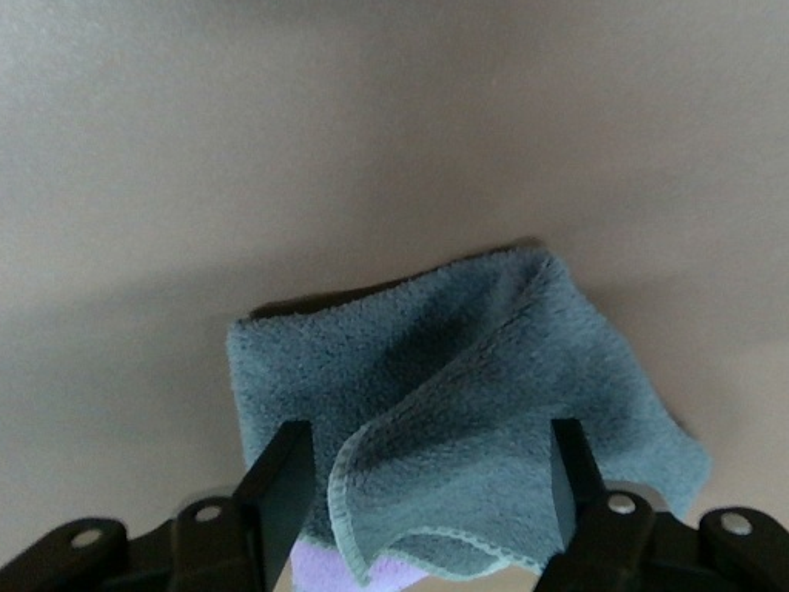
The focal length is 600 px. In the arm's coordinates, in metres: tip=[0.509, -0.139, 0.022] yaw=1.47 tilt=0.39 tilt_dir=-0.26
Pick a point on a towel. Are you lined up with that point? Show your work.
Towel: at (429, 383)
Where the gripper would land: (433, 441)
Offset right in the image ≈ -0.001 m
Offset up in the image ≈ 0.016 m
Image right, in the arm's axes = (cos(yaw), sin(yaw)) = (cos(1.47), sin(1.47)) = (0.101, 0.995)
Image up, in the arm's axes = (-sin(yaw), cos(yaw)) = (-0.995, 0.101)
Move = offset right × image right + offset up × image up = -0.001 × (0.101, 0.995) + 0.016 × (-0.995, 0.101) = (-0.016, 0.001) m
Target = tip + move = (0.509, -0.139) + (-0.016, 0.001) = (0.493, -0.138) m
Length of the move = √((-0.016)² + 0.001²) = 0.016 m
Lined up (within 0.02 m)? 0.016 < 0.02, so yes
